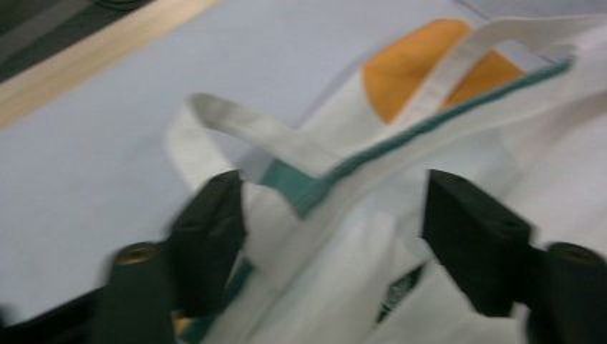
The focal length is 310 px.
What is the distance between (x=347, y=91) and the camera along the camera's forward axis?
27.1 centimetres

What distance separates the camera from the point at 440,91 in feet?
0.861

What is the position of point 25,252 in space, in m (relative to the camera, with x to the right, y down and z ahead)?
(-0.209, 0.061, 0.232)

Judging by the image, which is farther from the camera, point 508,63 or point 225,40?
point 225,40

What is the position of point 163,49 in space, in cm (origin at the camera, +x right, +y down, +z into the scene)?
(-13.9, -12.2, 30.7)

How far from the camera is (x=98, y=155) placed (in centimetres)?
26.2

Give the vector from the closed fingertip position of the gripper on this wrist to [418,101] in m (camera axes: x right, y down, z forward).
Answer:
(0.087, -0.068, 0.148)

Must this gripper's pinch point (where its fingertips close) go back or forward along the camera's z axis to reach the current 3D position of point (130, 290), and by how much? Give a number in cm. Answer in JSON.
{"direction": "back", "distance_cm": 5.7}

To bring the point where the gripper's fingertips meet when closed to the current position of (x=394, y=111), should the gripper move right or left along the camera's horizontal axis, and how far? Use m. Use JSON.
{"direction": "right", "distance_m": 0.068}

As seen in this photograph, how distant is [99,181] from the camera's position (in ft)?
0.833

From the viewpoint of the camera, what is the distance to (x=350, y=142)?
262mm

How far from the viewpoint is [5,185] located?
0.248 meters

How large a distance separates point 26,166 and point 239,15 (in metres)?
0.240

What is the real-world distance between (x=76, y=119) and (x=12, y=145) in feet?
0.172

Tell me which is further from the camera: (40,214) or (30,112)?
(30,112)

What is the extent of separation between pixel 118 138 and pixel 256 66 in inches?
5.56

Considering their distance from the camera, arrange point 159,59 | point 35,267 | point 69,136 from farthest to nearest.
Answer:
point 159,59 → point 69,136 → point 35,267

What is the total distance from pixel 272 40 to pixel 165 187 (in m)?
0.178

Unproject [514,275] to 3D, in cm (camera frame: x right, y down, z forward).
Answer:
(4.8, 2.3, 7.0)

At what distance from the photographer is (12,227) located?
23.8 centimetres

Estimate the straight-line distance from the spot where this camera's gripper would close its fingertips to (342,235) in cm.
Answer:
10.1

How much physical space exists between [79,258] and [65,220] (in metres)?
0.034

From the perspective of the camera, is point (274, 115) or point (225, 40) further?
point (225, 40)

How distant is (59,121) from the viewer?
27.1 cm

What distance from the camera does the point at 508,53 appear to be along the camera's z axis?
32.0 centimetres

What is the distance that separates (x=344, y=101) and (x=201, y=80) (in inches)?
5.38

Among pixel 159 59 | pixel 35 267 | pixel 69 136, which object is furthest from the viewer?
pixel 159 59
